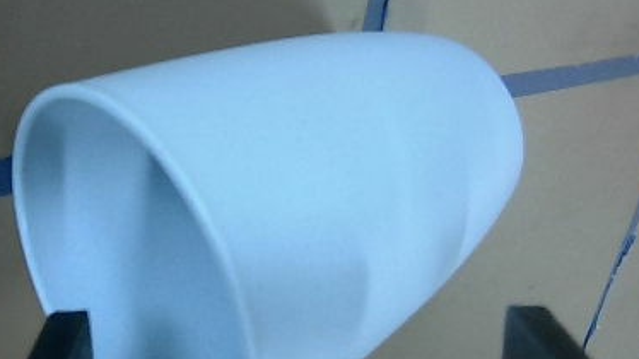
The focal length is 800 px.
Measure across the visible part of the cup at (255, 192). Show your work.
Physical span ≈ 7.0 cm
Endpoints: (147, 67), (382, 339)
Span in the image = √((382 - 147)² + (339 - 67)²) = 359 px
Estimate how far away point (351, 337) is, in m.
0.147
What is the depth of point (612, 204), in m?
0.398
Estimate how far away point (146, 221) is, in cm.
18.6
